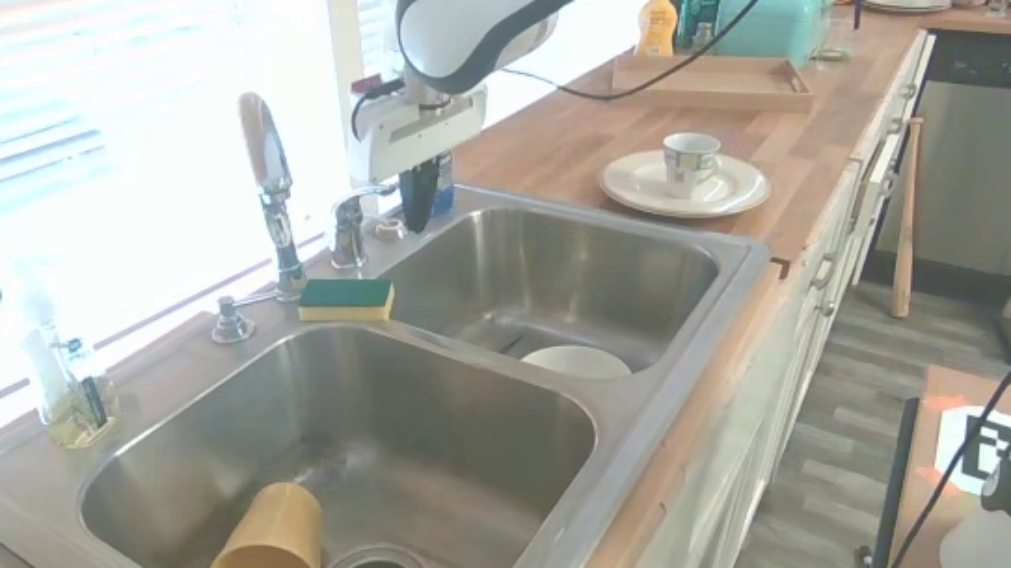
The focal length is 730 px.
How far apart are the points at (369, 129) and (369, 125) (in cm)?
0.4
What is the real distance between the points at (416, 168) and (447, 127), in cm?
5.9
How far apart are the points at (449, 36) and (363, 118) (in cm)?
16.7
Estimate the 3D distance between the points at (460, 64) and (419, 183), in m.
0.247
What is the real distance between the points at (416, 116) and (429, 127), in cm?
2.9
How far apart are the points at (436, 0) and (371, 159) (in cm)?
19.7
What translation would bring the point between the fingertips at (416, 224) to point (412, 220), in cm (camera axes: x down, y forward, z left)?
-0.2, -1.4, 0.3
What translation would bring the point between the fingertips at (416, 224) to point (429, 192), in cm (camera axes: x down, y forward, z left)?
-3.3, -2.8, -1.8
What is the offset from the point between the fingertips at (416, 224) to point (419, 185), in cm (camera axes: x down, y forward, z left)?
-3.8, -4.9, -0.9
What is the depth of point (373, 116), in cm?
72.9
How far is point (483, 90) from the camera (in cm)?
83.8
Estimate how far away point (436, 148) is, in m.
0.827
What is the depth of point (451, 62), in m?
0.608
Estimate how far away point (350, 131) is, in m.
0.745
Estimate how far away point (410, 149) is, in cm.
79.1
